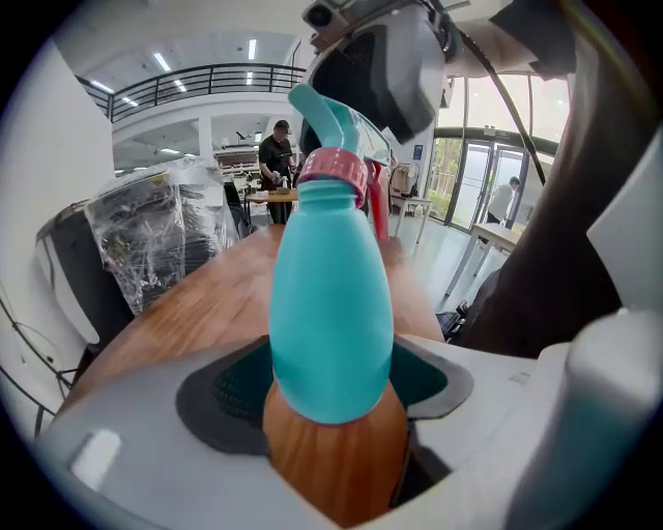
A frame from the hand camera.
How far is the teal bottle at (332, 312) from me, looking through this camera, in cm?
Around 5.8 centimeters.
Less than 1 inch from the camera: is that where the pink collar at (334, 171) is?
No.
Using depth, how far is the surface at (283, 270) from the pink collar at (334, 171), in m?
Around 0.045 meters.
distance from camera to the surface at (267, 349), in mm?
Around 69 millimeters.
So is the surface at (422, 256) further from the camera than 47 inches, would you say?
Yes.
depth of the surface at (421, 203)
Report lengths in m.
Around 2.118 meters.
